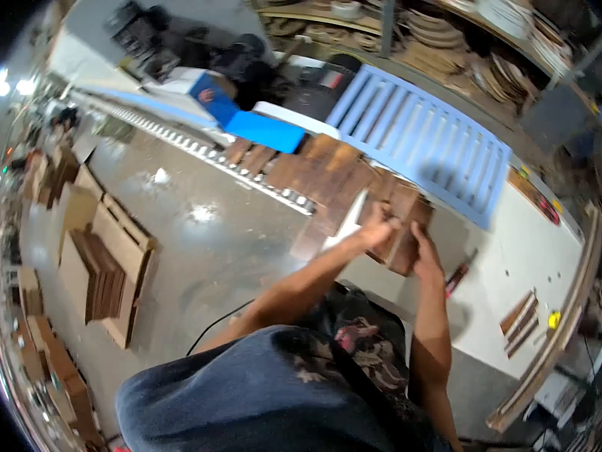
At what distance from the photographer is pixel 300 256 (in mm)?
692

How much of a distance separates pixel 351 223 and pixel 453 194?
1.087ft

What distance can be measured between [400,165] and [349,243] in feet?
1.105

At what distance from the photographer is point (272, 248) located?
1.525 metres

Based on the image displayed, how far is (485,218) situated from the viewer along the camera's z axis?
0.550m

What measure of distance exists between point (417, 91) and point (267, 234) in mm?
1230

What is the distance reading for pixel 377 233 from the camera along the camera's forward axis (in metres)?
0.454

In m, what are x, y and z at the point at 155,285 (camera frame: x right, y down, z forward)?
(-1.226, 0.480, 1.619)

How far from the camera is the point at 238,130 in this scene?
0.637 metres

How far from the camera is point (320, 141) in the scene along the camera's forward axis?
0.613 metres

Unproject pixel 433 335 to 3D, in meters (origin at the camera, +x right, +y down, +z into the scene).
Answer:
(0.261, 0.217, 0.368)

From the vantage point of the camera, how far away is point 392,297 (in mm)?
604

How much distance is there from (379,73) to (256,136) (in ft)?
1.535

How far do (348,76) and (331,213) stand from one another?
1.787 feet

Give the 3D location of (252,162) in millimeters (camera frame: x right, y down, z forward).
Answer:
(-146, -188, 665)

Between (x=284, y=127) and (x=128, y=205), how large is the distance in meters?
2.501

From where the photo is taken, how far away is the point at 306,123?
64.0 centimetres

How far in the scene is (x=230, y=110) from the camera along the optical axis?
0.629 m
